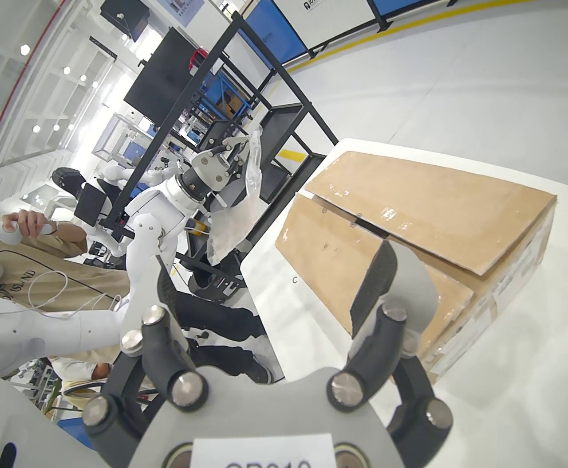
The box at pixel [421, 209] is at a depth of 10 inches.
The estimated depth of the spot at [423, 219] from the camera is 10 inches.
The z-distance from the camera to the spot at [158, 277] is 4 inches.
Measured from the camera, the closer of the spot at [227, 388] and the spot at [484, 221] is the spot at [227, 388].
Depth-wise, of the spot at [360, 184] and the spot at [409, 111], the nearer is the spot at [360, 184].
The spot at [360, 184] and the spot at [423, 219] are 5 inches apart.
As the crow flies, the spot at [227, 388] to the spot at [484, 221] is 10 inches.
